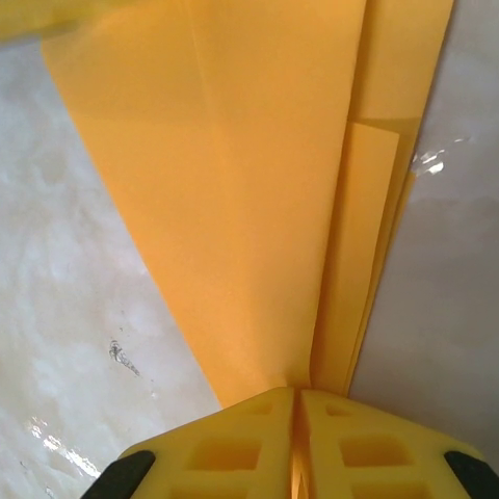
- the paper located at (250, 177) side relative to gripper (left/right): left
- gripper-frame vertical shift to the paper located at (250, 177): 5.1 cm up
- TCP advance needed to reach the paper located at (250, 177): 1.0 cm
